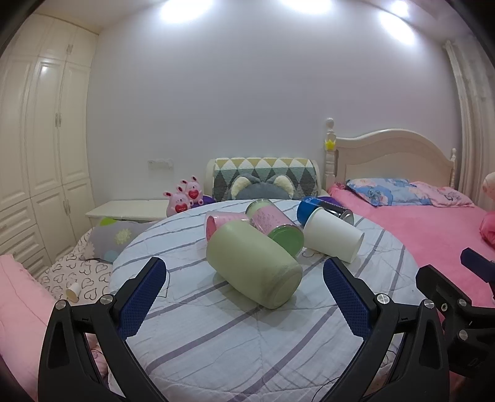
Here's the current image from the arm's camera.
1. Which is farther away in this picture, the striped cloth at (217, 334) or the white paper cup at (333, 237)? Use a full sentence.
Measured from the camera, the farther of the striped cloth at (217, 334) and the white paper cup at (333, 237) is the white paper cup.
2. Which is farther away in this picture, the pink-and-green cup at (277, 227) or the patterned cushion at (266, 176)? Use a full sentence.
Measured from the camera, the farther of the pink-and-green cup at (277, 227) and the patterned cushion at (266, 176) is the patterned cushion.
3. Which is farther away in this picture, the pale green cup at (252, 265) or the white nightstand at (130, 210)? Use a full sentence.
Measured from the camera, the farther of the pale green cup at (252, 265) and the white nightstand at (130, 210) is the white nightstand.
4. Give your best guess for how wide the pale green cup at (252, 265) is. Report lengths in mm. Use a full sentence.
The width of the pale green cup at (252, 265) is 69 mm.
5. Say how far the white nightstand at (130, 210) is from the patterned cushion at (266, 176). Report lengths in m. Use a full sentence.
The segment joining the white nightstand at (130, 210) and the patterned cushion at (266, 176) has a length of 1.034 m.
